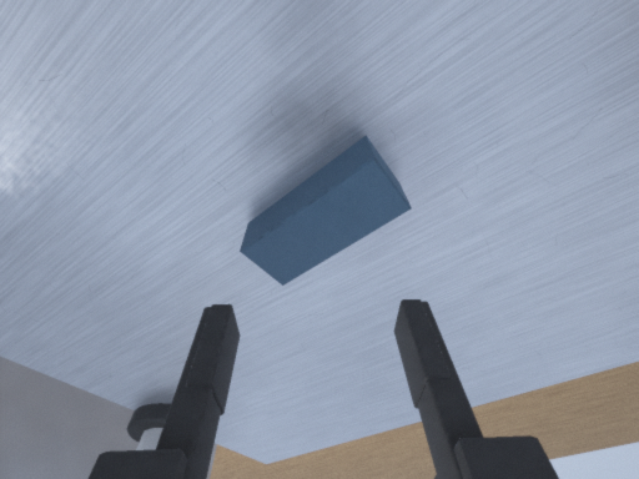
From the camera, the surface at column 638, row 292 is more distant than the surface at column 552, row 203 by 6cm.
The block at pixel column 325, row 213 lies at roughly 17cm from the camera.
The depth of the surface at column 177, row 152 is 18cm.
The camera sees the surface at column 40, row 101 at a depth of 16cm.
